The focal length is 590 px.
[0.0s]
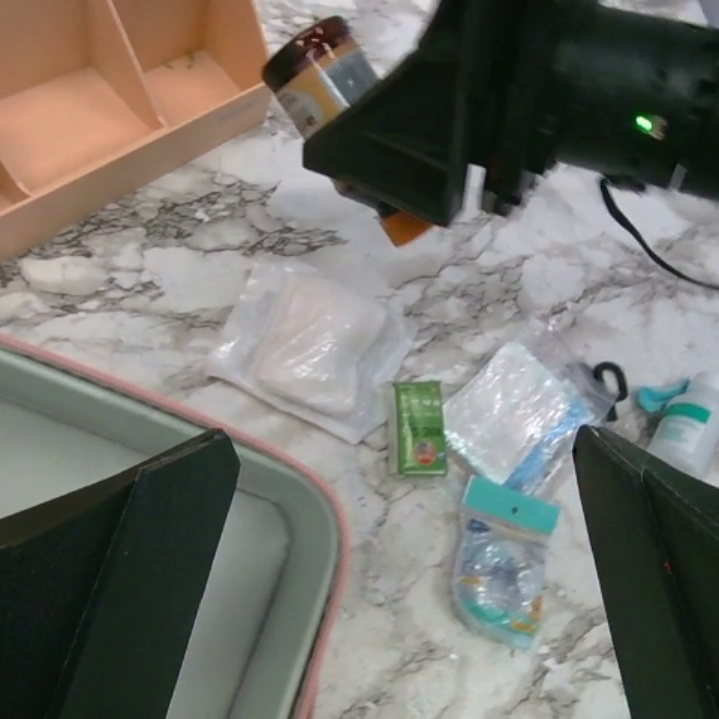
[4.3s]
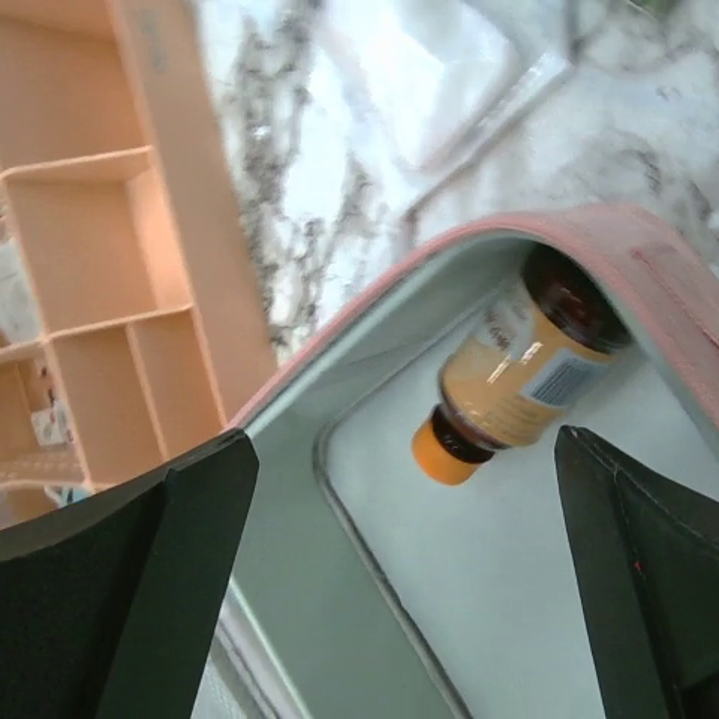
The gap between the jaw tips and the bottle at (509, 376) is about 54 mm.
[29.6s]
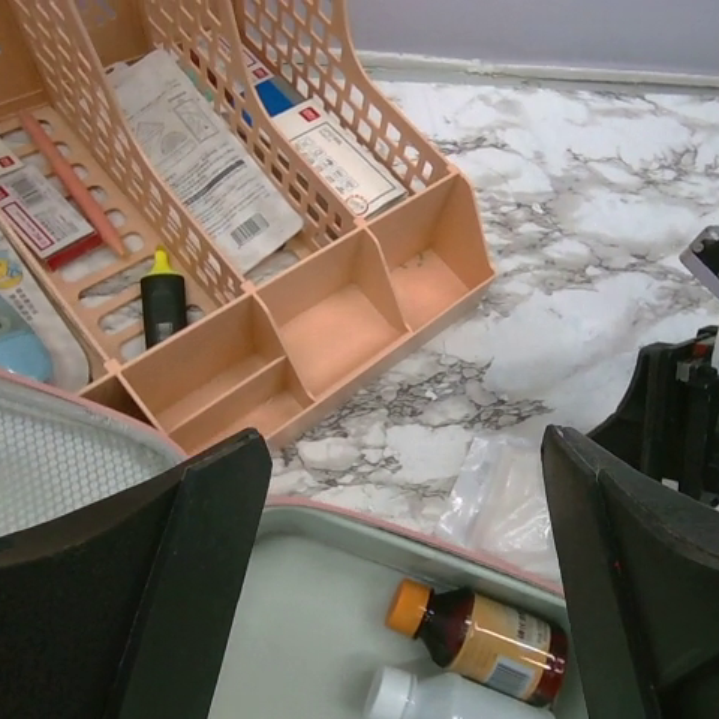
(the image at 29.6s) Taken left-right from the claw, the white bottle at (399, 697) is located 10 mm left.
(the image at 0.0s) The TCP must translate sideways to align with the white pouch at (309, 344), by 62 mm left.
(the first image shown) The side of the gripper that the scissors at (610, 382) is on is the right.
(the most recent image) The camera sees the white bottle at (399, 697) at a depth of 300 mm.
